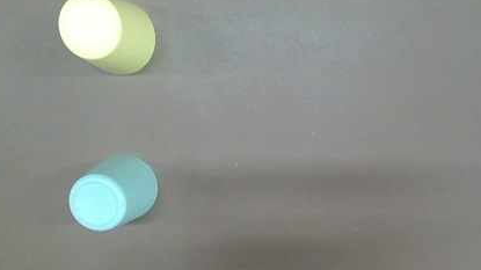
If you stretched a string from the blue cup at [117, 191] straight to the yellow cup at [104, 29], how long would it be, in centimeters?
14.5 cm
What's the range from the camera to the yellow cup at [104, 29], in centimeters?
38.7 cm
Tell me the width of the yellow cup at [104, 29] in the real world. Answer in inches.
2.5 in
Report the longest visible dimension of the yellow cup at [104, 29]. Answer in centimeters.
10.0 cm
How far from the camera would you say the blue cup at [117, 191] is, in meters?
0.424 m
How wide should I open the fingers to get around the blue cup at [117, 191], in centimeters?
6.4 cm
